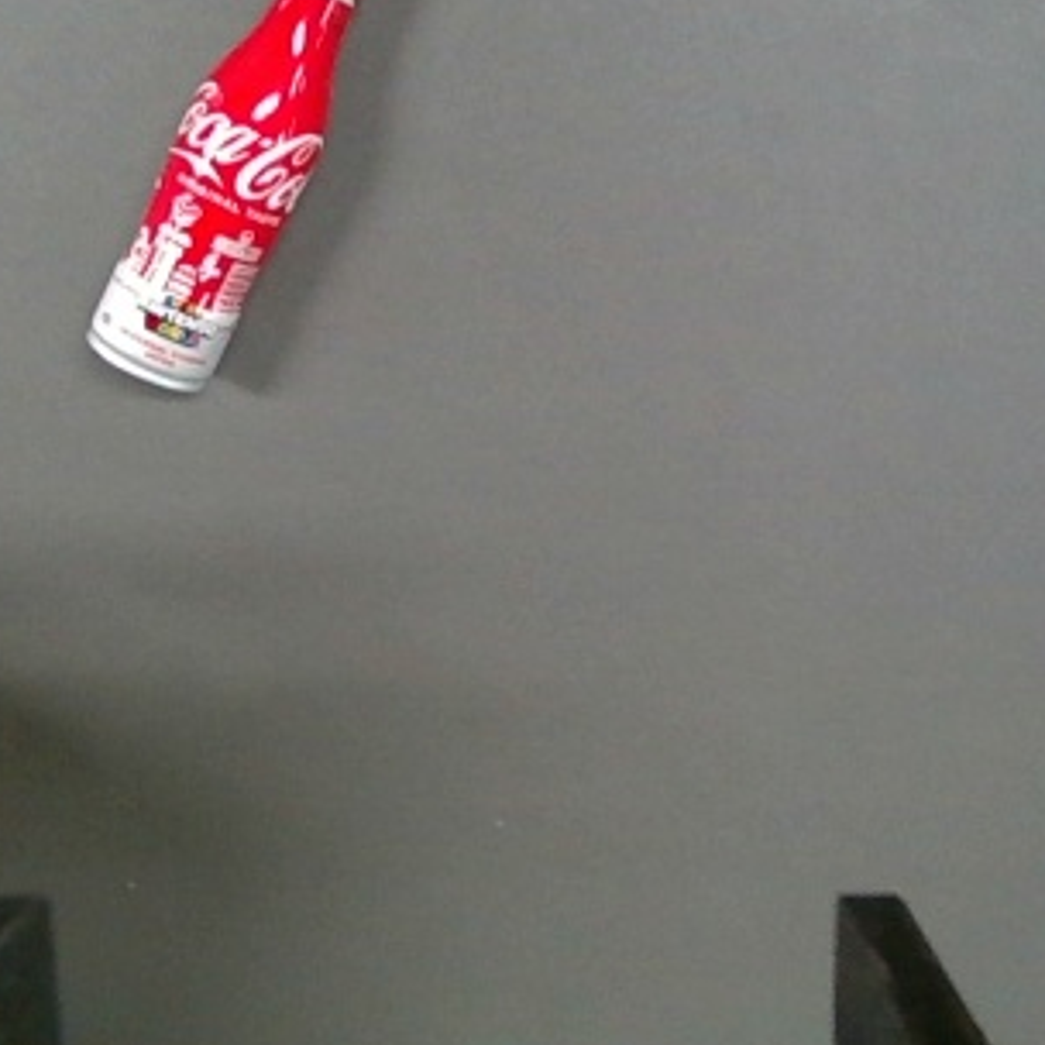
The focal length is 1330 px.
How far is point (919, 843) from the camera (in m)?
0.601
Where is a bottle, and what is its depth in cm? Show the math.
Position in the image: (249, 135)
Opposite edges: (181, 127), (305, 188)
Size in pixels = sqrt((305 - 181)^2 + (188 - 127)^2) = 138 px
Actual size: about 5.1 cm
Depth = focal length * actual size / size in pixels = 1330 * 5.1 / 138 = 49.2 cm
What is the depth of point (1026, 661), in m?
0.579
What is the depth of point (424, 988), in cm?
63.0
